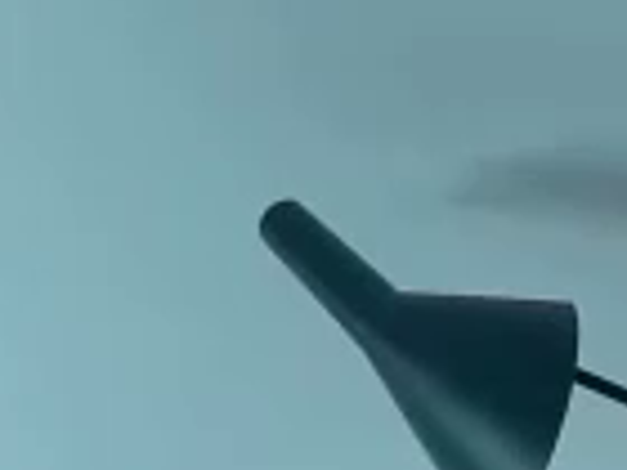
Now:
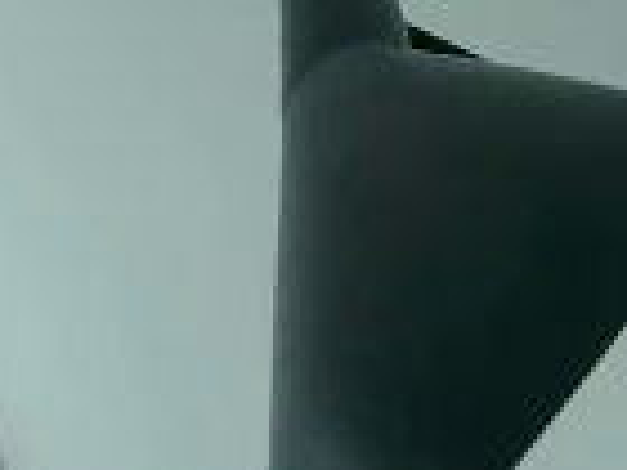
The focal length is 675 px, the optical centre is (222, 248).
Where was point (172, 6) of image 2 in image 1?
[151, 255]
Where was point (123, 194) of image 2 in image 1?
[81, 401]
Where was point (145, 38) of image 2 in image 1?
[123, 277]
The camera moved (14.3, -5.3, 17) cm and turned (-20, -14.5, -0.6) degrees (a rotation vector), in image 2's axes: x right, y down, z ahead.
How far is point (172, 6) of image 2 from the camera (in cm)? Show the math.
In image 1: (151, 255)
Lens distortion: too large to triangulate
Depth by eye ≈ 50.6 cm
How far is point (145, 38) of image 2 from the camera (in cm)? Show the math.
In image 1: (123, 277)
Lens distortion: too large to triangulate
Depth by eye ≈ 54.9 cm
